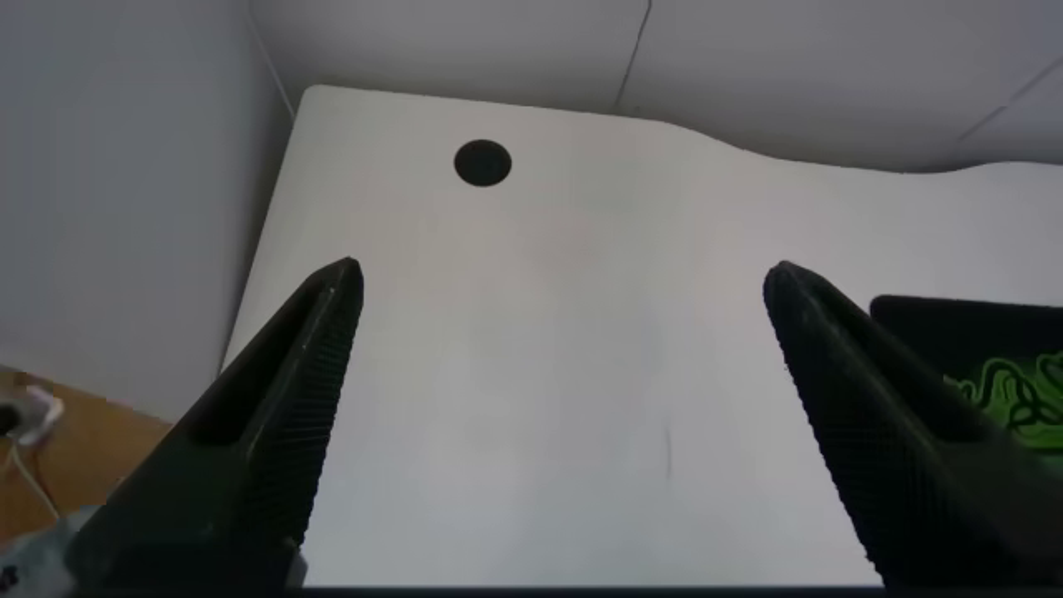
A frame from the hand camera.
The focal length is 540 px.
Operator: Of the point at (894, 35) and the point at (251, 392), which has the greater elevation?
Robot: The point at (251, 392).
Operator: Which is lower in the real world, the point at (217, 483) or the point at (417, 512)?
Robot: The point at (417, 512).
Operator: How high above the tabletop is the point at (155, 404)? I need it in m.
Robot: 0.070 m.
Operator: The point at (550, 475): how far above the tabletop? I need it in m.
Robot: 0.000 m.
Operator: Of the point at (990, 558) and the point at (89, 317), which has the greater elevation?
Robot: The point at (990, 558).
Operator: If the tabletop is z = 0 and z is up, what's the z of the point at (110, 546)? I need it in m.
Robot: 0.392 m.
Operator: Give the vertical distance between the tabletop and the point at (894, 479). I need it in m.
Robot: 0.384 m.
